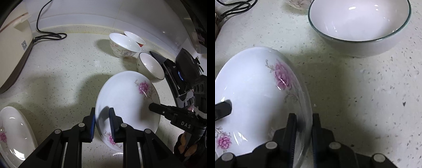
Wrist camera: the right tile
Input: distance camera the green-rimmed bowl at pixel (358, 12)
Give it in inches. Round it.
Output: about 6 in
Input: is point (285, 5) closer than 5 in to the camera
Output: no
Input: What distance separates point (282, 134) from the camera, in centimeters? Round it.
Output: about 9 cm
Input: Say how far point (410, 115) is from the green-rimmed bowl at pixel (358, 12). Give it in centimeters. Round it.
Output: about 13 cm
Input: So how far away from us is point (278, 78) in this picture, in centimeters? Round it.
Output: about 15 cm
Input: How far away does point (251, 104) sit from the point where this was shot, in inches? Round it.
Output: about 6 in
